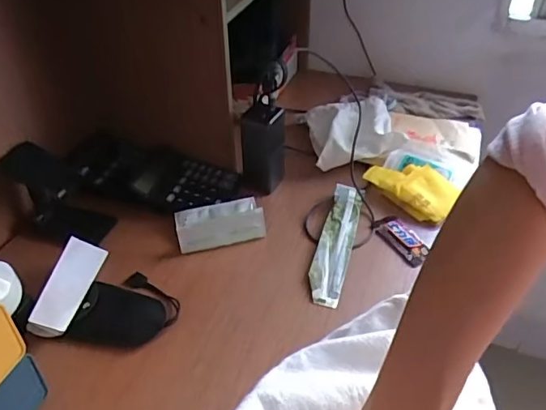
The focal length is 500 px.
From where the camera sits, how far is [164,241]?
66.2 centimetres

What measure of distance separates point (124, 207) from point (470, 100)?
638mm

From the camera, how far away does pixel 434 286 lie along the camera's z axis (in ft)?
1.022

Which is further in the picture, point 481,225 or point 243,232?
point 243,232

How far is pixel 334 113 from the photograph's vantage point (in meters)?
0.809

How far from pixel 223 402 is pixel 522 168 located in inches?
14.32

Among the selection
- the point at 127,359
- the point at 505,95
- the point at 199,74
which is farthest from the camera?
the point at 505,95

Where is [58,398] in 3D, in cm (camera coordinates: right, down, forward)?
(-21.7, 19.6, 51.0)

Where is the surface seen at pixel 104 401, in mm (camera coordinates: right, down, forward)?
(-171, 199, 507)

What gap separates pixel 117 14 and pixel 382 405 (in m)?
0.618

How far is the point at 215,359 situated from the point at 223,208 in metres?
0.231

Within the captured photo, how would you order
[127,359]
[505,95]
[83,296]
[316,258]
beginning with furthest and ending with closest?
[505,95], [316,258], [83,296], [127,359]

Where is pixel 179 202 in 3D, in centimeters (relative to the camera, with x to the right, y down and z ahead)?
(-13.0, -0.3, 69.4)

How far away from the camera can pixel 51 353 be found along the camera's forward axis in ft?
1.776

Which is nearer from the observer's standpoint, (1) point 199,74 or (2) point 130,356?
(2) point 130,356

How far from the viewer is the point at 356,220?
0.698 m

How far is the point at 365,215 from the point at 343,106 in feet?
0.685

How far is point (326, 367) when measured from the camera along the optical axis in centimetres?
37.5

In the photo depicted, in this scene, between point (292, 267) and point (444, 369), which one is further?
point (292, 267)

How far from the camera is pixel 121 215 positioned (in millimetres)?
705

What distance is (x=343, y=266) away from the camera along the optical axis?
2.096ft

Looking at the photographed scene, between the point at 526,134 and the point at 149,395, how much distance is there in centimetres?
41.9

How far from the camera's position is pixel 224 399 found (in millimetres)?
504
